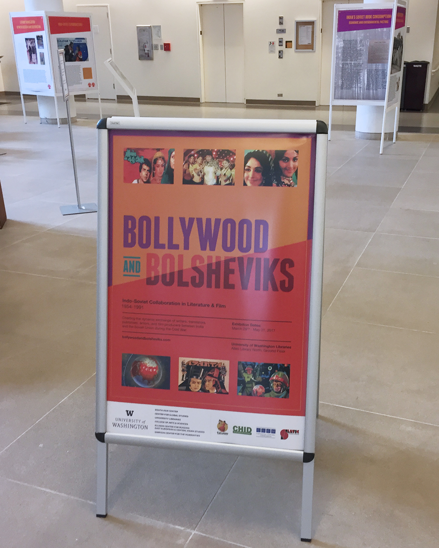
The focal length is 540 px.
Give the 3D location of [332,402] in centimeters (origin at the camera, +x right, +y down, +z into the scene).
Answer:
(54, 61, 257)

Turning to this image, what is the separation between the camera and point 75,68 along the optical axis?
991 cm

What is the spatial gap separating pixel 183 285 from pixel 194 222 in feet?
0.70

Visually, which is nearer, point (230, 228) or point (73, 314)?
point (230, 228)

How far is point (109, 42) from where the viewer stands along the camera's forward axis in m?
15.8

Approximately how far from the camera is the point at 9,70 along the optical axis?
17.2 meters

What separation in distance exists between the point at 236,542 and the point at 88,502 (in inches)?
23.0

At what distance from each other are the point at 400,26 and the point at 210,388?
8.02m

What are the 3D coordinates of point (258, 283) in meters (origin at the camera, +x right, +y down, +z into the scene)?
(0.13, 0.03, 1.74)

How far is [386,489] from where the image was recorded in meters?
2.06

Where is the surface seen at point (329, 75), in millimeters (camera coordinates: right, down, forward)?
(2950, -5317, 14453)

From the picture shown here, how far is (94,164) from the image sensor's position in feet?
25.2

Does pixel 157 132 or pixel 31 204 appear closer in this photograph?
pixel 157 132

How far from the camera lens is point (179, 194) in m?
1.73

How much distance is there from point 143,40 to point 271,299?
15299 mm

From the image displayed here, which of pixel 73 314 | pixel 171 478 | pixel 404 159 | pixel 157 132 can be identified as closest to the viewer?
pixel 157 132

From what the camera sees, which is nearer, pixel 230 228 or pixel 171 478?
pixel 230 228

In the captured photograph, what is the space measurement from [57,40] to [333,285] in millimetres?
8198

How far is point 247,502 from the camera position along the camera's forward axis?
6.58 ft

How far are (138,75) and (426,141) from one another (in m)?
9.62

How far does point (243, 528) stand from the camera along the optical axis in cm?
190

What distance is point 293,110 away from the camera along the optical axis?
533 inches

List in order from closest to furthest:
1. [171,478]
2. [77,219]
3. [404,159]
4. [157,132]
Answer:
[157,132] < [171,478] < [77,219] < [404,159]
